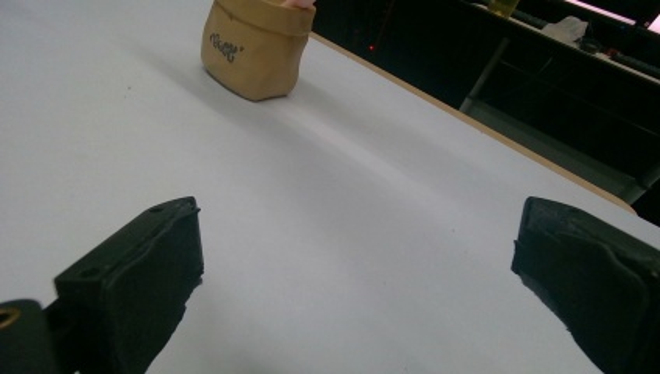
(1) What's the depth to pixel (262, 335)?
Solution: 5.2 inches
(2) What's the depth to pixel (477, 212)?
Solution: 10.0 inches
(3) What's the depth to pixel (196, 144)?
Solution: 8.3 inches
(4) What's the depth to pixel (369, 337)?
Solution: 5.7 inches
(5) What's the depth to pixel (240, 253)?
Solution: 6.2 inches
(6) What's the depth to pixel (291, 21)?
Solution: 9.6 inches
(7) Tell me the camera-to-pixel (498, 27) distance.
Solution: 37.1 inches
